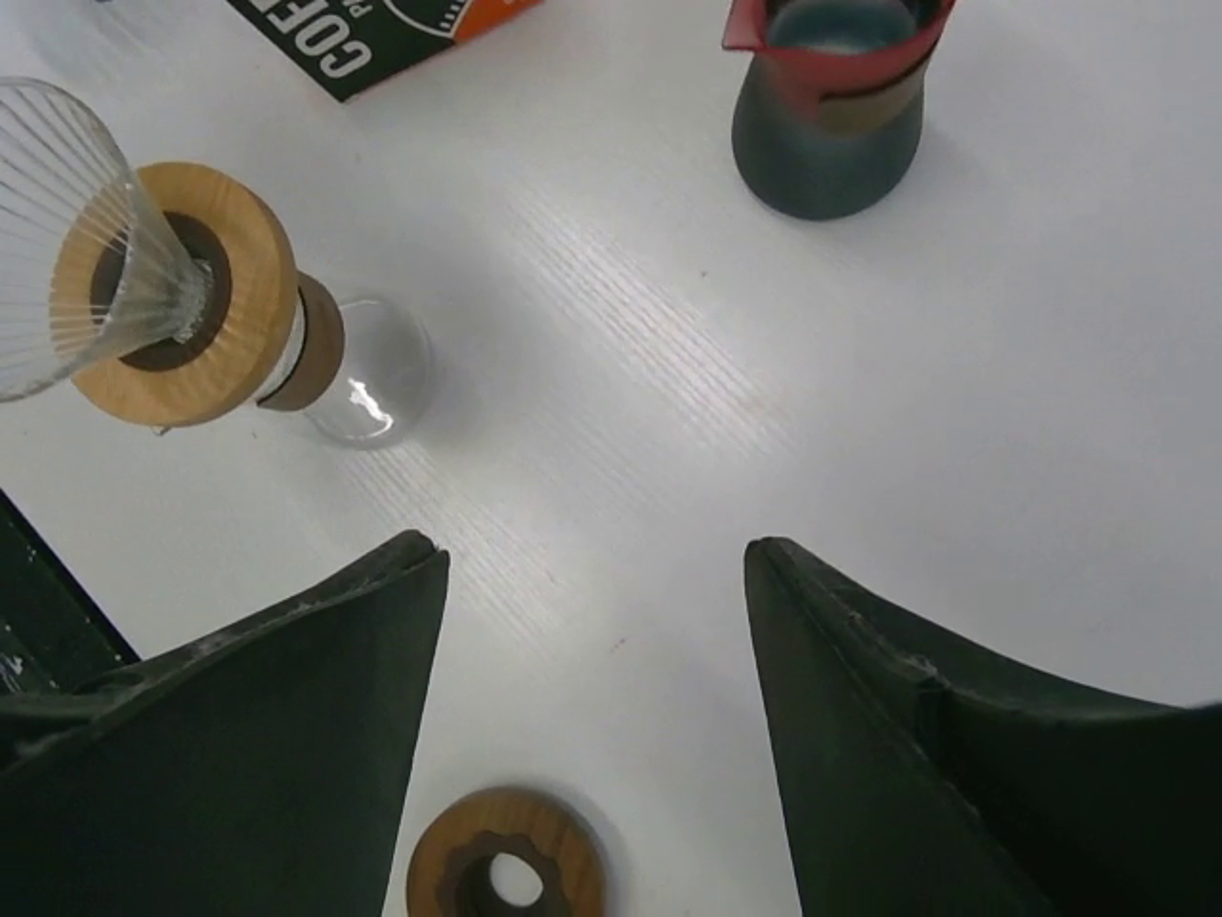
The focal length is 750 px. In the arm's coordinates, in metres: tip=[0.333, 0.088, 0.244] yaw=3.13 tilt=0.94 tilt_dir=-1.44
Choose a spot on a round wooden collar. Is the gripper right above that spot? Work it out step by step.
Round wooden collar: at (493, 822)
Where the gripper would land: (686, 518)
Gap right in the image ≈ -0.090 m
Gap up in the image ≈ -0.148 m
Image right, in the arm's axes = (cos(yaw), sin(yaw)) = (cos(3.13), sin(3.13)) = (-1.000, 0.012)
Image up, in the arm's axes = (-sin(yaw), cos(yaw)) = (-0.012, -1.000)
Move = gap right · image right + gap up · image up = -0.090 · (-1.000, 0.012) + (-0.148) · (-0.012, -1.000) = (0.092, 0.147) m
New position = tip + move = (0.333, 0.088) + (0.092, 0.147) = (0.425, 0.235) m
Length of the move = √(0.092² + 0.147²) = 0.173 m
Lined up (within 0.02 m)? 0.173 ≥ 0.02, so no
